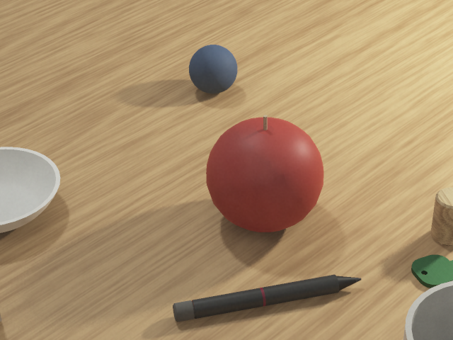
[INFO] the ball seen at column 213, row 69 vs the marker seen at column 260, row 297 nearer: The marker.
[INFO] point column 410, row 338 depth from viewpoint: 46 centimetres.
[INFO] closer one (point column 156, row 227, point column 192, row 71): Point column 156, row 227.
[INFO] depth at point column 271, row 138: 63 centimetres.
